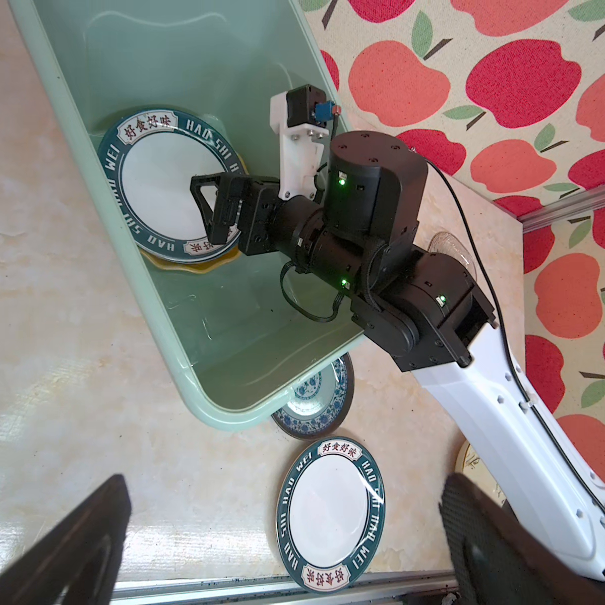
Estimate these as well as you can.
How far in front of the tool tip does the plastic bin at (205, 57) sit along the gripper's axis, ignoring sideways offset? Tell me briefly.

41.0 cm or so.

How far laterally do the gripper fingers have to travel to be aligned with the plastic bin? Tell me briefly.

Roughly 8.9 cm to the left for the plastic bin.

Gripper vs the plastic bin in the camera picture: move up or move down to point straight at it? Tell me briefly.

The answer is up.

